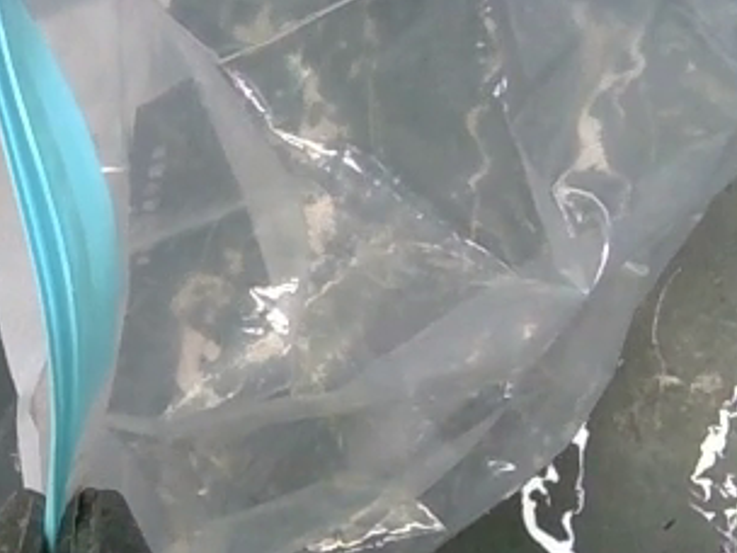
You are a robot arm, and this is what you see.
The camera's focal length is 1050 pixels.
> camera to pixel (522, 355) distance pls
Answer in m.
0.384 meters, roughly.
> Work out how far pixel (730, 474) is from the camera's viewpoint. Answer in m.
Depth: 0.364 meters.
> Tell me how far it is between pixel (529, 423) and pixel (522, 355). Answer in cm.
2.4 centimeters or so.
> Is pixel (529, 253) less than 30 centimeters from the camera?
No
